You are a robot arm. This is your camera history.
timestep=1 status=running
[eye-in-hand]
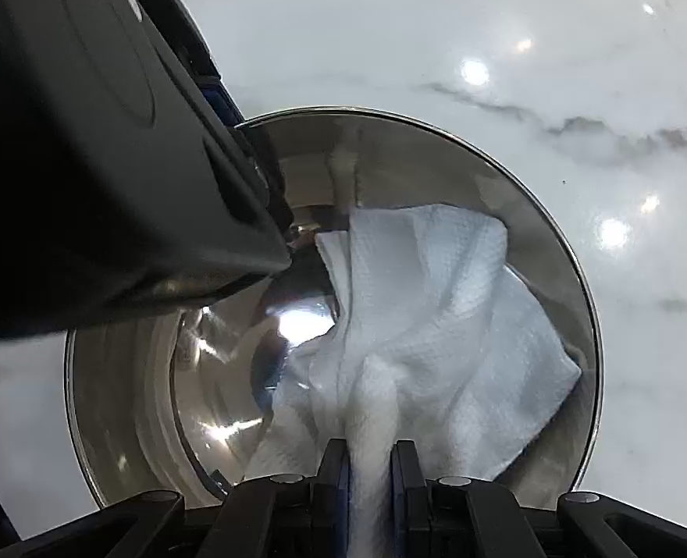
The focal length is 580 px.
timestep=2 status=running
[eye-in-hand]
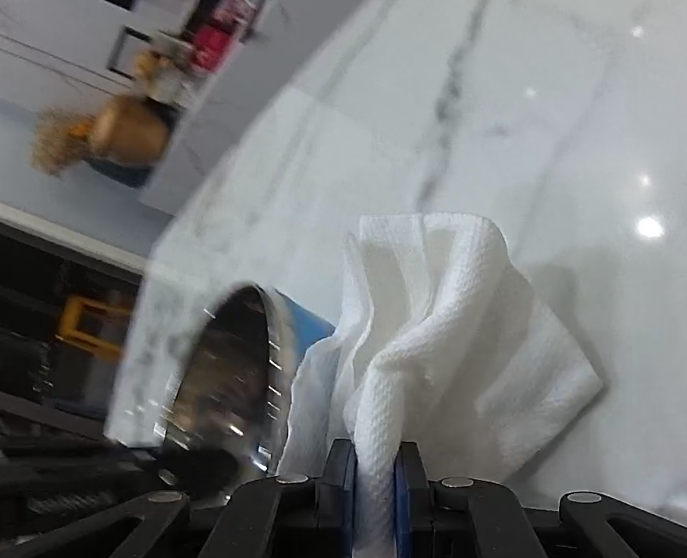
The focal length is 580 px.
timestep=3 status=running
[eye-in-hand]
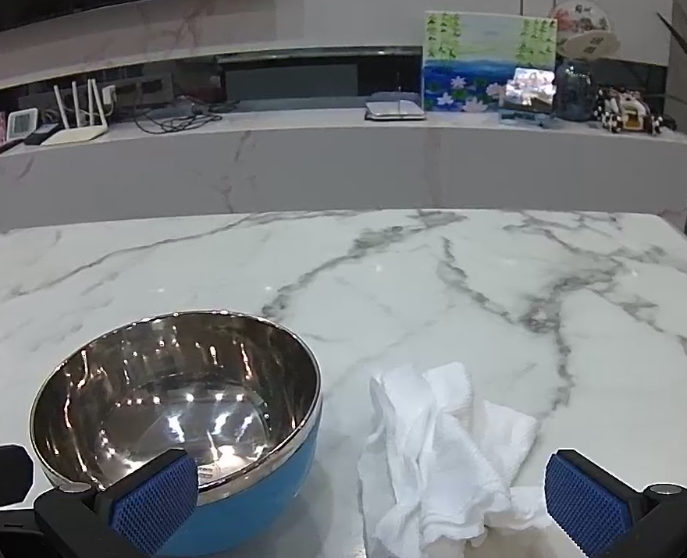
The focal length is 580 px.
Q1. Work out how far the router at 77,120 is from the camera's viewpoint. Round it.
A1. 1.67 m

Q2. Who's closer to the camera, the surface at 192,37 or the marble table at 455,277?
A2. the marble table at 455,277

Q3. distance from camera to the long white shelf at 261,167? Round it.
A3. 1.53 m

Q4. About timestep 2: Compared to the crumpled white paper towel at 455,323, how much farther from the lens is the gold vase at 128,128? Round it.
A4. 2.19 m

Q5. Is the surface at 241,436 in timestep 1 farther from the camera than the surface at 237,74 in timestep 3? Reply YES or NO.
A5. NO

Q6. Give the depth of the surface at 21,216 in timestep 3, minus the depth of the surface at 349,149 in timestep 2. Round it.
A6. 1.23 m

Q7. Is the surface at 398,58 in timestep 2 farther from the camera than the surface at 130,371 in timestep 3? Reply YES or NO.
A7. YES

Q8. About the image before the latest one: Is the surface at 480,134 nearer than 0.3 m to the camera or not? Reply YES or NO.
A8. YES

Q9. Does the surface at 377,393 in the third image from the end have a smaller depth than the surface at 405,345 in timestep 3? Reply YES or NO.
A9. YES

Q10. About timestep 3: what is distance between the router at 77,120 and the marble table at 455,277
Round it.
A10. 1.60 m

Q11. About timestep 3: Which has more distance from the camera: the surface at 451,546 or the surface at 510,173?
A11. the surface at 510,173

